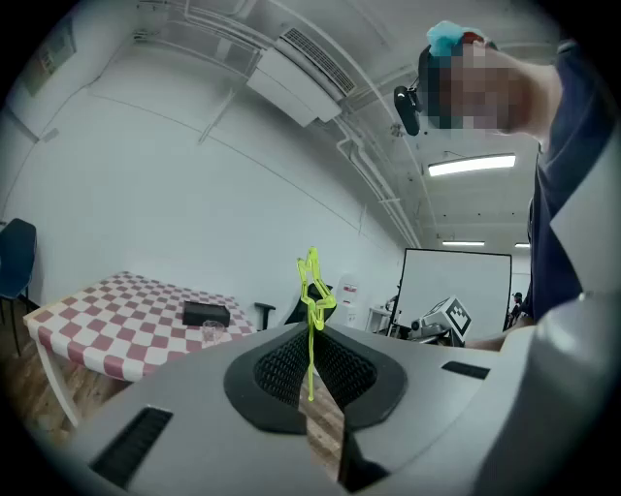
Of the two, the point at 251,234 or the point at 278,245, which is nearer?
the point at 251,234

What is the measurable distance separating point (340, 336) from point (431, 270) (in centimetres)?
177.3

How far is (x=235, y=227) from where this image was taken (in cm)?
127.6

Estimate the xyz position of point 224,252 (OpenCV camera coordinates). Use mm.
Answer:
(-773, 32, 1219)

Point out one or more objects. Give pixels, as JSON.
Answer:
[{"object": "star stick", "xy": [311, 290]}]

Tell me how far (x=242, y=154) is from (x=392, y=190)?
220.6 cm

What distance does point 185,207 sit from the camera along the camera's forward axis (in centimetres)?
99.1

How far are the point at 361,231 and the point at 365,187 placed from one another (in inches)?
35.81

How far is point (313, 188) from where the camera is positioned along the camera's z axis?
185.6 cm

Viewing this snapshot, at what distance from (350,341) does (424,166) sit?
335.2 centimetres

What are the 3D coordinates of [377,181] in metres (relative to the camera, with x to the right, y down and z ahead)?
(1.083, -1.075, 2.091)

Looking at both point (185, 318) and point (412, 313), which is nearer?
point (185, 318)

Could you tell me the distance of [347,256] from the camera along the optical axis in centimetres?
233.3

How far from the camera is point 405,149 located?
82.00 inches

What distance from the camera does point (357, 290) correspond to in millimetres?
2100

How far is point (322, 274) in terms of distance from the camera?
198.5 centimetres

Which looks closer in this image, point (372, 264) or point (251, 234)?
point (251, 234)

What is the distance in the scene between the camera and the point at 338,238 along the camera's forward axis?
2165 millimetres
